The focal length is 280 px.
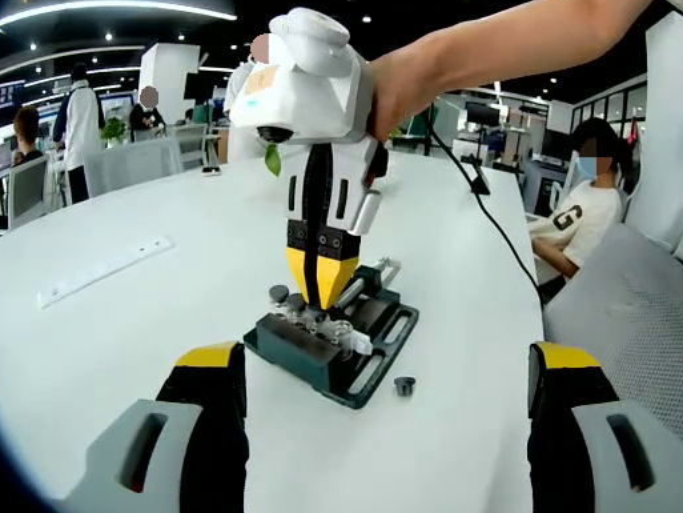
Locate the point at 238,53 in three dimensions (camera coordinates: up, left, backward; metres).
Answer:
(4.332, 2.489, -4.778)

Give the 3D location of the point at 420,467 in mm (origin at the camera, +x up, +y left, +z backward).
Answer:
(-158, -50, -160)

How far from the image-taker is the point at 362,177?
17.9cm

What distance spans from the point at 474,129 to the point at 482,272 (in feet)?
16.595

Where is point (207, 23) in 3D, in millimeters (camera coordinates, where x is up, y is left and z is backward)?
(4040, 2698, -3368)

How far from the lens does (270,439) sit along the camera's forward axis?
0.595 feet

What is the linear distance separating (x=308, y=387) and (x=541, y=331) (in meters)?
0.282

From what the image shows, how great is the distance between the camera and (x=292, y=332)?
0.233 m

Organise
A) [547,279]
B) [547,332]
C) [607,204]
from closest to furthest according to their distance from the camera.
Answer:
[547,332]
[607,204]
[547,279]

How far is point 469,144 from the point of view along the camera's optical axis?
13.728ft

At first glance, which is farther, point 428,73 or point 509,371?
point 509,371

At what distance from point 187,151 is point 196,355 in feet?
10.763

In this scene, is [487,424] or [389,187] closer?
[487,424]

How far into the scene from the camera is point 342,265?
203mm

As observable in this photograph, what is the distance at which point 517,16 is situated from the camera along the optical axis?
0.119 metres

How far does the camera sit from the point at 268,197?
2.402 feet

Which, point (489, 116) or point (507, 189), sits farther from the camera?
point (489, 116)

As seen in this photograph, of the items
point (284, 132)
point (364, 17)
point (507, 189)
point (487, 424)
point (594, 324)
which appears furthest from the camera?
point (364, 17)

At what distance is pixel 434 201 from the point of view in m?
0.769

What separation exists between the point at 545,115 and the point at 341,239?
6.611 m

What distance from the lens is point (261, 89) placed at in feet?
0.430

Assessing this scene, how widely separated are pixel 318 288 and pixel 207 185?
786 mm

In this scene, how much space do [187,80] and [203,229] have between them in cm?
368.4
